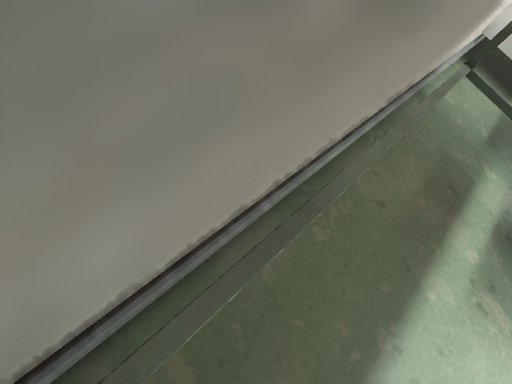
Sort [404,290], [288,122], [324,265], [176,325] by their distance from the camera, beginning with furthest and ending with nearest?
[404,290]
[324,265]
[176,325]
[288,122]

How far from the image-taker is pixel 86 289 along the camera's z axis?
12.56 inches

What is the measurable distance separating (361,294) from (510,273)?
1.870ft

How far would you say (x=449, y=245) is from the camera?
103.9 cm

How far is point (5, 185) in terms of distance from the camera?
0.13m

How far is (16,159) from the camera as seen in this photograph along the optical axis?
12.5 cm

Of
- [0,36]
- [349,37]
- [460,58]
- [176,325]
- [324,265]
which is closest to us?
[0,36]

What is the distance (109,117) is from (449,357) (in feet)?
2.98

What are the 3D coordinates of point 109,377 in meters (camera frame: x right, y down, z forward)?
(-0.142, 0.180, 0.378)

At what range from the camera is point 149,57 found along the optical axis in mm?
134

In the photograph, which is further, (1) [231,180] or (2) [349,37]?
(1) [231,180]

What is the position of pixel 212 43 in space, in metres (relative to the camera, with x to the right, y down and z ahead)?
(-0.017, -0.059, 0.156)

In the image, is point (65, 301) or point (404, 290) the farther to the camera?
point (404, 290)

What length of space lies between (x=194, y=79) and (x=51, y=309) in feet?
0.73

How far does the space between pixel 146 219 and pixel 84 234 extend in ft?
0.22

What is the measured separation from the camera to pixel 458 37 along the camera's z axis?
3.428 feet

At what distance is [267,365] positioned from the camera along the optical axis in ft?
2.11

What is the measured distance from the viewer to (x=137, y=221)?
0.27 m

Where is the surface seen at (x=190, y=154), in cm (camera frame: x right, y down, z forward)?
(-4.1, -2.3, 24.2)

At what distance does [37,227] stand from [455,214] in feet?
3.85

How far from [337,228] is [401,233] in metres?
0.20

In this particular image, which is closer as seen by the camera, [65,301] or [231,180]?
[65,301]

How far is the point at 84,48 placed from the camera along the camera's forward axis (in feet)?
0.36
